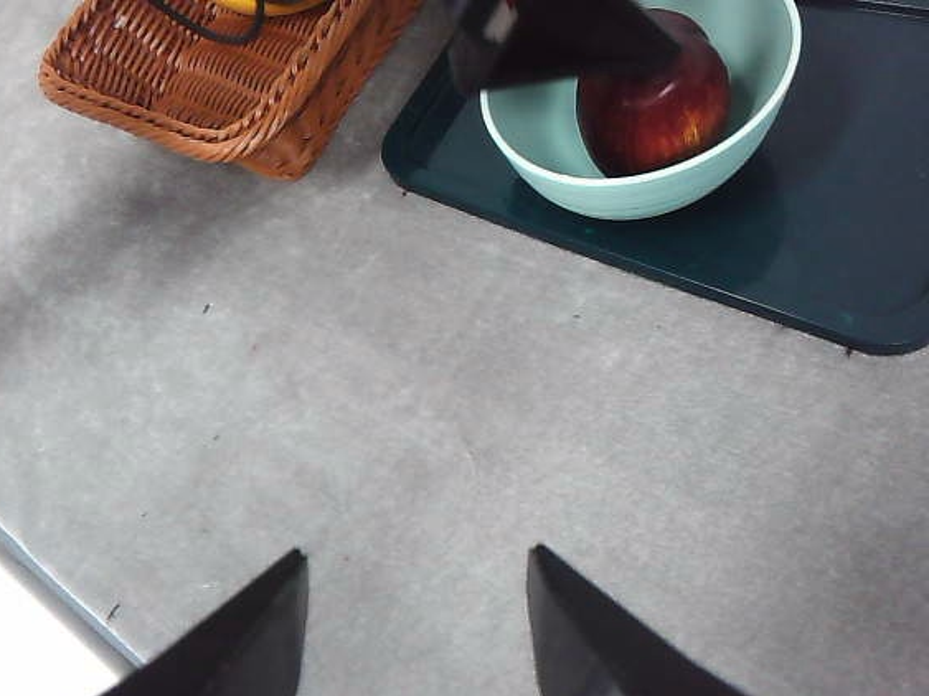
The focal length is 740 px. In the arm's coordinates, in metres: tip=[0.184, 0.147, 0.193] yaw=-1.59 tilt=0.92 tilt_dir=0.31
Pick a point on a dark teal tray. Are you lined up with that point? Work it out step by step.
Dark teal tray: at (809, 243)
Spot straight below the gripper: (599, 688)
Gap right in the image: about 0.101 m
Gap up in the image: about 0.163 m
Image right, in the arm's axes = (cos(yaw), sin(yaw)) = (cos(-1.59), sin(-1.59)) = (-0.019, -1.000)
Image up, in the arm's axes = (-sin(yaw), cos(yaw)) = (1.000, -0.019)
Move = gap right * image right + gap up * image up = 0.101 * (-0.019, -1.000) + 0.163 * (1.000, -0.019) = (0.161, -0.104) m
Goal = tip + move = (0.184, 0.147) + (0.161, -0.104) = (0.345, 0.043) m
Length of the move = sqrt(0.161^2 + (-0.104)^2) = 0.192 m
Lined up (within 0.02 m)? 0.192 >= 0.02, so no
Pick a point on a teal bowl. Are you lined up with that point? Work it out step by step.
Teal bowl: at (530, 119)
Spot straight below the gripper: (599, 688)
Gap right in the image: about 0.002 m
Gap up in the image: about 0.232 m
Image right, in the arm's axes = (cos(yaw), sin(yaw)) = (cos(-1.59), sin(-1.59)) = (-0.019, -1.000)
Image up, in the arm's axes = (-sin(yaw), cos(yaw)) = (1.000, -0.019)
Move = gap right * image right + gap up * image up = 0.002 * (-0.019, -1.000) + 0.232 * (1.000, -0.019) = (0.232, -0.006) m
Goal = tip + move = (0.184, 0.147) + (0.232, -0.006) = (0.416, 0.141) m
Length of the move = sqrt(0.232^2 + (-0.006)^2) = 0.232 m
Lined up (within 0.02 m)? 0.232 >= 0.02, so no
